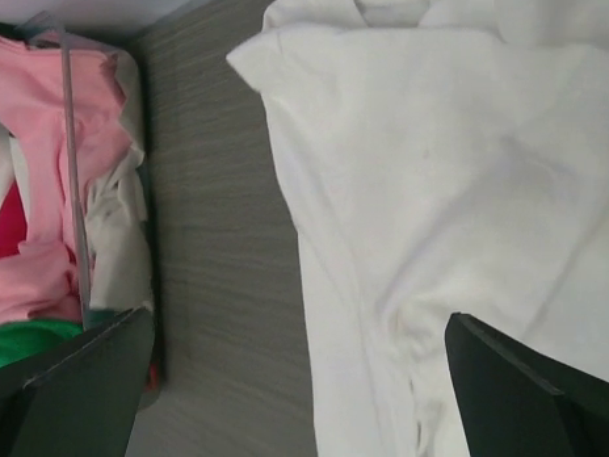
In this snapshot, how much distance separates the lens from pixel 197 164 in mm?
446

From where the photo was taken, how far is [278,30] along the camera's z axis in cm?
33.0

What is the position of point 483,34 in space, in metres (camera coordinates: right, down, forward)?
(0.083, -0.089, 0.242)

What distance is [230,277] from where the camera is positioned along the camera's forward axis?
1.399ft

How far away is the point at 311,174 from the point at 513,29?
0.480 feet

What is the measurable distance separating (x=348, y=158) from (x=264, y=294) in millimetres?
136

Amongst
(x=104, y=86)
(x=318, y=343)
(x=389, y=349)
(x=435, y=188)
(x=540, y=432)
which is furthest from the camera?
(x=104, y=86)

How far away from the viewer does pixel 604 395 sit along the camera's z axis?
0.08m

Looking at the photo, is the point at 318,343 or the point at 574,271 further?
the point at 318,343

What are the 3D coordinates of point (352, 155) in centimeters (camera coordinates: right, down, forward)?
(2.8, -4.3, 30.8)

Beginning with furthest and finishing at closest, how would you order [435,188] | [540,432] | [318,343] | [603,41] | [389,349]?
[318,343] → [389,349] → [435,188] → [603,41] → [540,432]

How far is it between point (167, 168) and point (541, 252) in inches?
14.02

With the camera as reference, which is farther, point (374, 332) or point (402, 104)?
point (374, 332)

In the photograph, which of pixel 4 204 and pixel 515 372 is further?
pixel 4 204

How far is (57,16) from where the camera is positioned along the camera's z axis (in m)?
0.47

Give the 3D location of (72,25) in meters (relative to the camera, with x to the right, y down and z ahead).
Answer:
(-0.216, -0.188, 0.486)

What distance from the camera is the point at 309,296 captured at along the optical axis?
1.154 ft

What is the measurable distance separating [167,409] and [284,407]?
216 millimetres

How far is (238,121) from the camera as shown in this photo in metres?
0.40

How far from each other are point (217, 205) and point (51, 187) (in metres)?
0.24

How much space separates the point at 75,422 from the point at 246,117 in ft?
1.03

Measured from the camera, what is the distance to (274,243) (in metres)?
0.38

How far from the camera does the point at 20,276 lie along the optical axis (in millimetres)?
517
